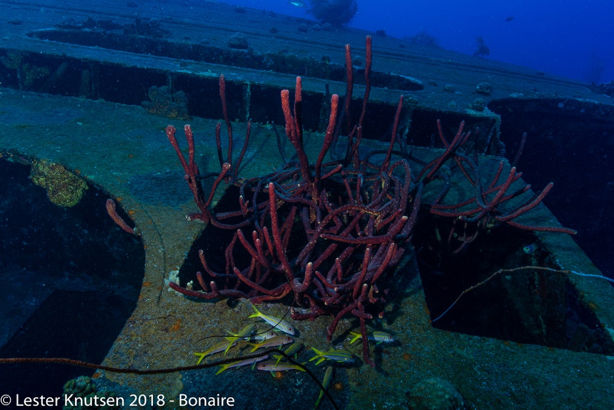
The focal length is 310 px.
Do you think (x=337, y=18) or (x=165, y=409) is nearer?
(x=165, y=409)

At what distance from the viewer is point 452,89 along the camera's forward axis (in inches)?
233

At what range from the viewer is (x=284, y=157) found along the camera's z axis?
3688mm

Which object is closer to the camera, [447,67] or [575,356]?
[575,356]

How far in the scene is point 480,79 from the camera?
812 cm

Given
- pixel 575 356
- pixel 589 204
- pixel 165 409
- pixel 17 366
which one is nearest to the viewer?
pixel 165 409

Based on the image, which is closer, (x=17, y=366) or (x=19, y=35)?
(x=17, y=366)

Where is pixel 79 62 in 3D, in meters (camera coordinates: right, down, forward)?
(-3.42, -2.14, 4.68)

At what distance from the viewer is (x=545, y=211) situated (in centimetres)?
335

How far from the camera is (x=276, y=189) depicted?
272cm

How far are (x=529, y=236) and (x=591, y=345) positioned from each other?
43.7 inches

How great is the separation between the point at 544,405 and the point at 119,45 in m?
9.62

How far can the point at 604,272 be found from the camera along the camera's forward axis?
7.11 m

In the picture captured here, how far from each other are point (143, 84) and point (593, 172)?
9.39 m

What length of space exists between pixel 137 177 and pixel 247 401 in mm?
2483

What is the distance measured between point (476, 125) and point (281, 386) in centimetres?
444

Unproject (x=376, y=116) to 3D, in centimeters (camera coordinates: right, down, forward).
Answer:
(104, -131, 464)

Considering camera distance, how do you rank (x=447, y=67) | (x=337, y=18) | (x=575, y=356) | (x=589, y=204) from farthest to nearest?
(x=337, y=18), (x=447, y=67), (x=589, y=204), (x=575, y=356)

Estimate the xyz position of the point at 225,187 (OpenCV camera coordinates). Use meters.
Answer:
(-0.83, -0.18, 3.17)

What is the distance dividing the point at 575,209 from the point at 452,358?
7679 millimetres

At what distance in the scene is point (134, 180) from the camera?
3.11 metres

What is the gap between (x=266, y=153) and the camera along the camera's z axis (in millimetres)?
3961

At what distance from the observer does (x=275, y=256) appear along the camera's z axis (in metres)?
2.37
